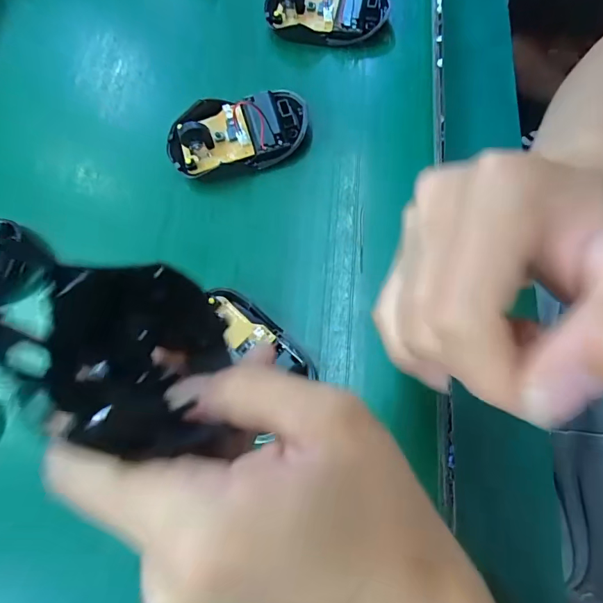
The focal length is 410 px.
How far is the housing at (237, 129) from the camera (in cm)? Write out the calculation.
Edges: (167, 143), (308, 124)
True span ≈ 9.7 cm
Span in the image = √((308 − 167)² + (143 − 124)²) = 142 px
Depth = focal length × true span ÷ span in the image = 410 × 9.7 ÷ 142 = 28.0 cm
